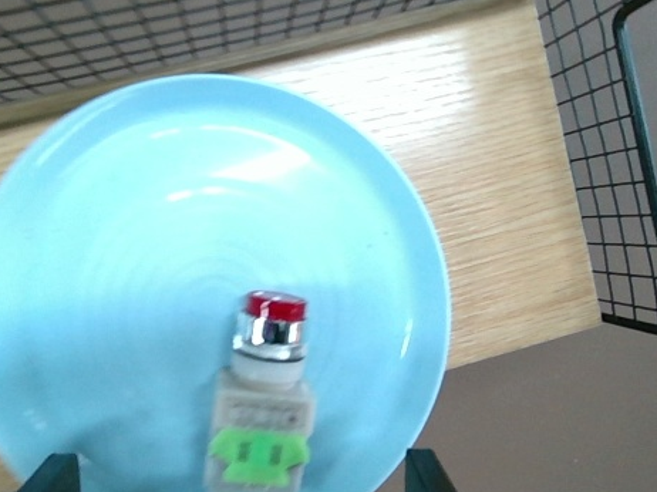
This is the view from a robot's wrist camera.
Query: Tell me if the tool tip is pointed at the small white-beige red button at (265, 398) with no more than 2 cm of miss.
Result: yes
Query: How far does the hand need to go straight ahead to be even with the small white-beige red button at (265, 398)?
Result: Close to 3.6 cm.
